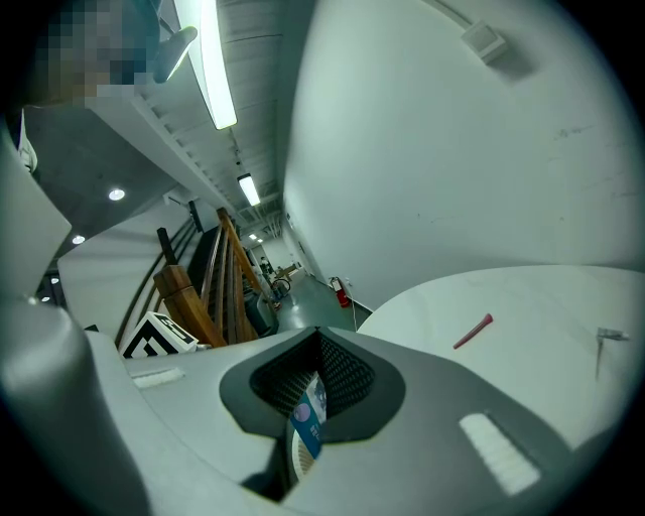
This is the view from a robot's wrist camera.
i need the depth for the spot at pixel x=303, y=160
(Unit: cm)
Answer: 135.0 centimetres
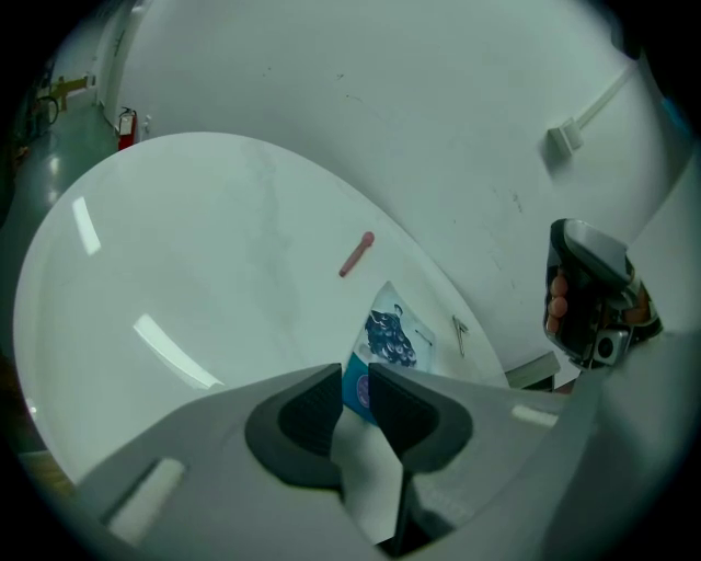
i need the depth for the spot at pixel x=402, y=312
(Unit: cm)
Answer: 20.7 centimetres
